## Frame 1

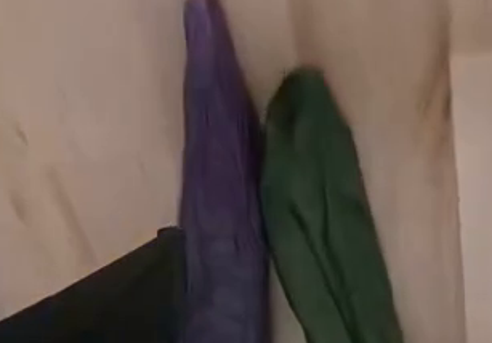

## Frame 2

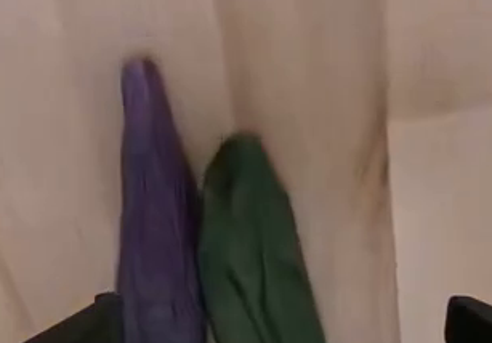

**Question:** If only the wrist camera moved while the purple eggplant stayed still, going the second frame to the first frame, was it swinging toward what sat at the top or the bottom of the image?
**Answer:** the bottom

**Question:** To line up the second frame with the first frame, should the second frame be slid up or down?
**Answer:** up

